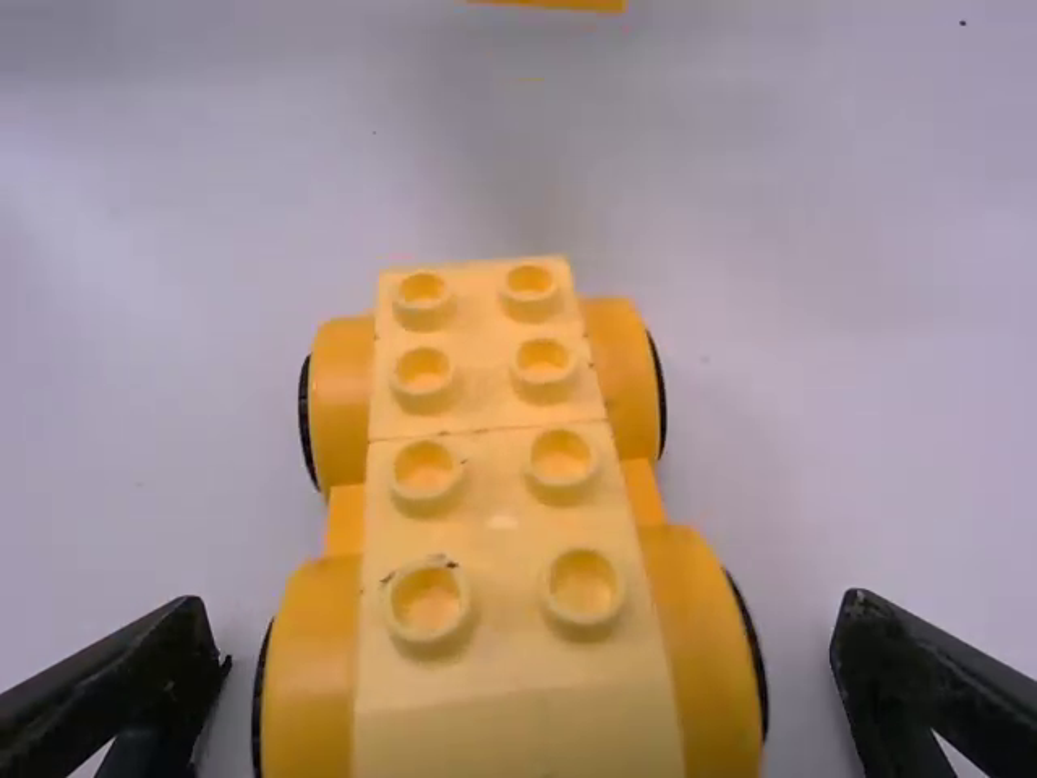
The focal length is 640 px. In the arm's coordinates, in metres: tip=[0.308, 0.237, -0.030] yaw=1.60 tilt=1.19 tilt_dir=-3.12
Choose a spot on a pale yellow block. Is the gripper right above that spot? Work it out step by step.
Pale yellow block: pixel (524, 701)
Where the gripper would land: (525, 629)
Gap right in the image ≈ -0.001 m
Gap up in the image ≈ -0.018 m
Image right, in the arm's axes = (cos(yaw), sin(yaw)) = (cos(1.60), sin(1.60)) = (-0.029, 1.000)
Image up, in the arm's axes = (-sin(yaw), cos(yaw)) = (-1.000, -0.029)
Move = gap right × image right + gap up × image up = -0.001 × (-0.029, 1.000) + (-0.018) × (-1.000, -0.029) = (0.018, 0.000) m
New position = tip + move = (0.308, 0.237) + (0.018, 0.000) = (0.326, 0.237) m
Distance to move = √(0.018² + 0.000²) = 0.018 m
Lined up (within 0.02 m)? 0.018 < 0.02, so yes
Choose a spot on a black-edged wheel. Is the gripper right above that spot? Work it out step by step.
Black-edged wheel: pixel (303, 373)
Where the gripper would land: (525, 629)
Gap right in the image ≈ -0.039 m
Gap up in the image ≈ 0.039 m
Image right, in the arm's axes = (cos(yaw), sin(yaw)) = (cos(1.60), sin(1.60)) = (-0.029, 1.000)
Image up, in the arm's axes = (-sin(yaw), cos(yaw)) = (-1.000, -0.029)
Move = gap right × image right + gap up × image up = -0.039 × (-0.029, 1.000) + 0.039 × (-1.000, -0.029) = (-0.038, -0.040) m
New position = tip + move = (0.308, 0.237) + (-0.038, -0.040) = (0.270, 0.197) m
Distance to move = √((-0.038)² + (-0.040)²) = 0.055 m
Lined up (within 0.02 m)? 0.055 ≥ 0.02, so no
